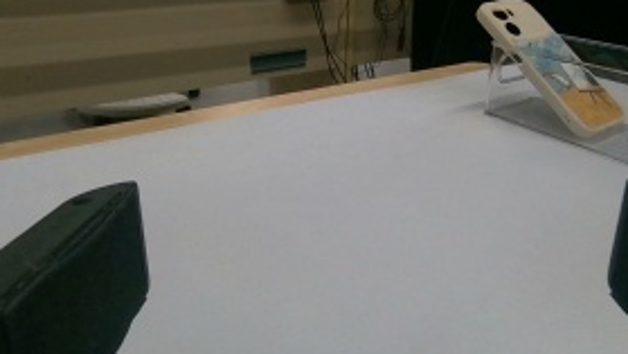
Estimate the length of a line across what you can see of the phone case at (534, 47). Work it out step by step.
Real span ≈ 16.8 cm
Edges: (494, 1), (604, 129)
Span in the image = √((604 − 494)² + (129 − 1)²) = 169 px
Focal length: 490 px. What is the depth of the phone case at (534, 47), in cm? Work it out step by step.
Distance from the camera = focal length × real span ÷ span in the image = 490 × 16.8 ÷ 169 = 48.7 cm
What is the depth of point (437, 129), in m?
0.464
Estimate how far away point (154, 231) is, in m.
0.299
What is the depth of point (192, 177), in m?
0.365
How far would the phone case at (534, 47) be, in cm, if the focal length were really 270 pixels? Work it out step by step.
Distance from the camera = focal length × real span ÷ span in the image = 270 × 16.8 ÷ 169 = 26.8 cm
